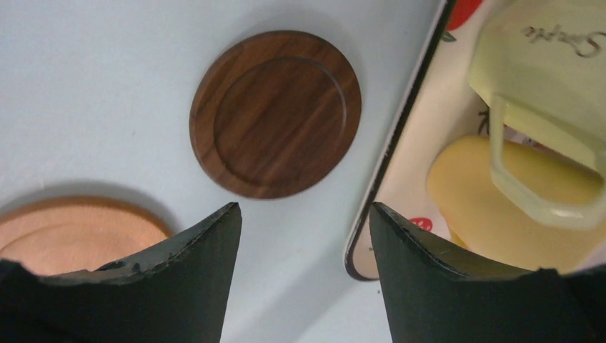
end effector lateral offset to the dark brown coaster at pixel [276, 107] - left by 1.3 centimeters
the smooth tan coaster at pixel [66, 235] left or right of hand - left
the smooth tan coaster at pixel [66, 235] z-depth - 14.3 centimeters
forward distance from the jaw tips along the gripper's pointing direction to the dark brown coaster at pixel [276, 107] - 3.8 centimeters
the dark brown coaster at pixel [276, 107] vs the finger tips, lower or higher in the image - higher
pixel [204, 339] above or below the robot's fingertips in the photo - below
